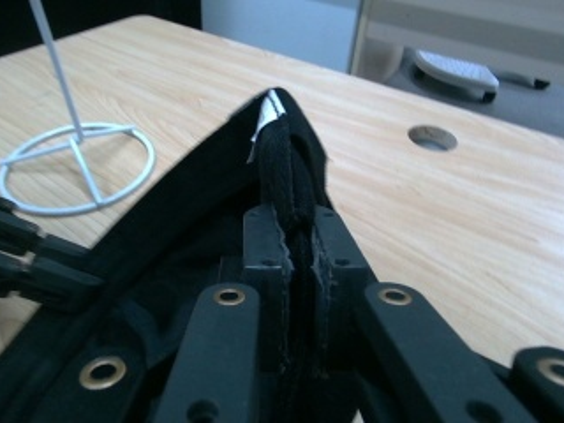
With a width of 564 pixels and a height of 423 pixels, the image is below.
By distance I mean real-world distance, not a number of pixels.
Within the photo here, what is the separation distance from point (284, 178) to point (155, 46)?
548 mm

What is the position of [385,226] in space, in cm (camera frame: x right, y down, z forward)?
(8.1, 1.2, 30.9)

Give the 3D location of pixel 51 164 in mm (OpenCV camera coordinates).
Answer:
(-213, -43, 339)

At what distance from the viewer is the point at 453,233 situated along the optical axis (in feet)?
1.015

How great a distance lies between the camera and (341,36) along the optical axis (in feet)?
4.758

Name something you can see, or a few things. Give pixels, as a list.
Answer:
- hat (173, 212)

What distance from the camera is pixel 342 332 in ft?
0.270

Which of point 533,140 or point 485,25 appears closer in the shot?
point 533,140

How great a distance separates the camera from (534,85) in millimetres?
1938

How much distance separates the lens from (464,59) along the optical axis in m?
1.312

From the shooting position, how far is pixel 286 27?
152.4cm

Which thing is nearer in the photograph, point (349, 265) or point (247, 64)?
point (349, 265)

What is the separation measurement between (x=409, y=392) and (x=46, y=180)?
354 millimetres

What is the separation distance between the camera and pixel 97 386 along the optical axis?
5.1 centimetres

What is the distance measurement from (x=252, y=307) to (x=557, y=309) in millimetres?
275

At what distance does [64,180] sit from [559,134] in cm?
188.7

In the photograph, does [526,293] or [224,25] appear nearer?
[526,293]

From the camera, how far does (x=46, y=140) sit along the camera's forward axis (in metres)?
0.369
